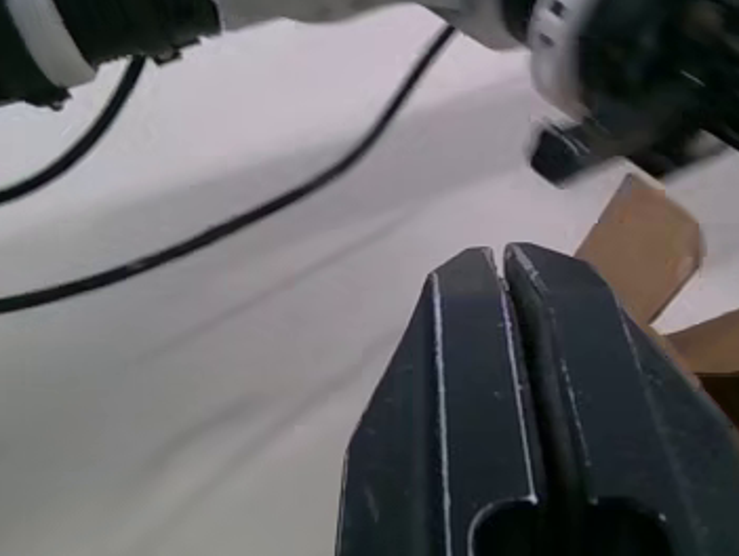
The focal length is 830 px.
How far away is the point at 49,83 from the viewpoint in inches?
9.29

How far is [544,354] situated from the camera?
70 mm

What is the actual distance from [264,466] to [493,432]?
0.214m

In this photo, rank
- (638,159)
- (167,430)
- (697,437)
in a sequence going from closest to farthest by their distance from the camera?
(697,437) → (638,159) → (167,430)

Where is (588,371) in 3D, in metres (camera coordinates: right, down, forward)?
(0.018, 0.008, 0.067)

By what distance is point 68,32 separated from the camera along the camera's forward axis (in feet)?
0.742

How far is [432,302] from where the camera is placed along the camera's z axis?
3.00 inches

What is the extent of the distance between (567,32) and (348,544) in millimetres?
177

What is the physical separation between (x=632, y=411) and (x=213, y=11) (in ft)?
0.670

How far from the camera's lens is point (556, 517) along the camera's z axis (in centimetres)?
6.1

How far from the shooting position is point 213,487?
0.265 metres

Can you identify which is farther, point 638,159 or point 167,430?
point 167,430

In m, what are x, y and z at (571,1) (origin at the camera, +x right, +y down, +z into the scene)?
(0.051, -0.071, 0.205)

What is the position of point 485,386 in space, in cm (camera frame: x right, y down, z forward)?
(0.9, 0.9, 6.7)

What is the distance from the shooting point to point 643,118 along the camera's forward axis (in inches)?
8.05

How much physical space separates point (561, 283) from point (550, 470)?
0.021 metres

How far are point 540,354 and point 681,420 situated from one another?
0.042ft

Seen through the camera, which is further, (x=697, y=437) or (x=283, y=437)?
(x=283, y=437)

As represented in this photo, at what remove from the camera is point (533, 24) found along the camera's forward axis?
0.214 m

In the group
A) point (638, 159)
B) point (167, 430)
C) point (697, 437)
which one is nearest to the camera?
point (697, 437)

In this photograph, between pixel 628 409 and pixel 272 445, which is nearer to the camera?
pixel 628 409

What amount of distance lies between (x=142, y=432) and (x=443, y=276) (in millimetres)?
231

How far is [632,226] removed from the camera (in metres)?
0.126
